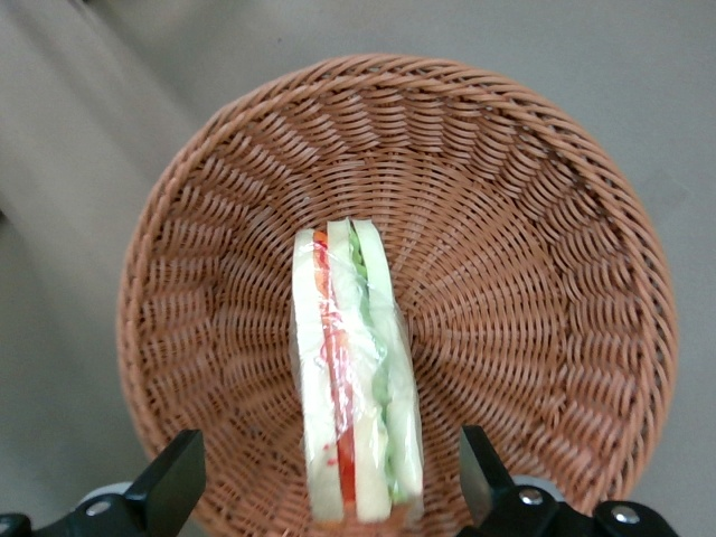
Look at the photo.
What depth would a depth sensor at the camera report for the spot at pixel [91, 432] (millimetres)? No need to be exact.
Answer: It's 313 millimetres away.
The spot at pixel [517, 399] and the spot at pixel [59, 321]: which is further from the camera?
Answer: That's the spot at pixel [59, 321].
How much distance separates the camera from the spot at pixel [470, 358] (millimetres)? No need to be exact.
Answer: 264 millimetres, roughly.
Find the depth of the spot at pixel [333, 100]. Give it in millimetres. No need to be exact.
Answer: Looks like 230 millimetres.
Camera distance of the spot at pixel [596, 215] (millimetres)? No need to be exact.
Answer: That's 218 millimetres.
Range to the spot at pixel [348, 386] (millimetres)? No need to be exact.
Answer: Estimated at 183 millimetres.
